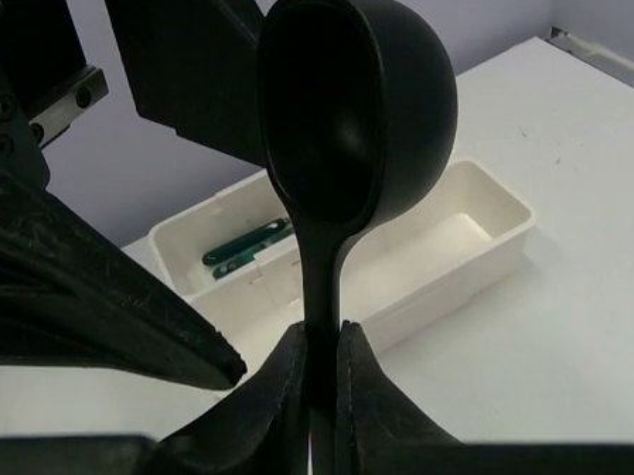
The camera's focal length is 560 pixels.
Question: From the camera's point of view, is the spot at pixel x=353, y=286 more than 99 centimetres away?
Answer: no

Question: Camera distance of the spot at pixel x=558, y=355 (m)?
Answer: approximately 0.39 metres

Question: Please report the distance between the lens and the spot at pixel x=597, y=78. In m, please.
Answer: approximately 0.59 metres

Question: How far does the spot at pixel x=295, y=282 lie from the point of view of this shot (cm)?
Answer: approximately 46 centimetres

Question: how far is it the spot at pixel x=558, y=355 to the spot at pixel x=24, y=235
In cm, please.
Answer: approximately 38 centimetres

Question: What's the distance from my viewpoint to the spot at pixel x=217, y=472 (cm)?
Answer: approximately 4 centimetres

